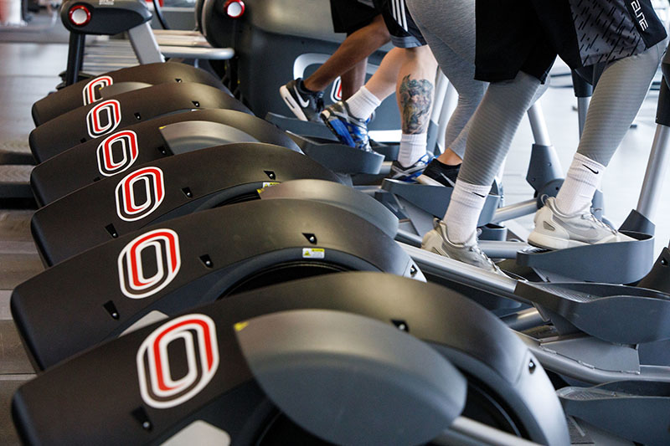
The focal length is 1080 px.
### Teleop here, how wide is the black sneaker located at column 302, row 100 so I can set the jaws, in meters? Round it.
0.13 m

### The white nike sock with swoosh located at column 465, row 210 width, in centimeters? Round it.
9 cm

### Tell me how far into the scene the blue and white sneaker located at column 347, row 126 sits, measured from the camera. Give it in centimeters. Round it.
414 cm

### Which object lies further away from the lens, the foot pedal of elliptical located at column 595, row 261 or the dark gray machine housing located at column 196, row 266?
the foot pedal of elliptical

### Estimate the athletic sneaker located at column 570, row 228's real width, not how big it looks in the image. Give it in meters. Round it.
0.09 m

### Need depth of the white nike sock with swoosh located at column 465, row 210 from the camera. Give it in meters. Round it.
2.99 m

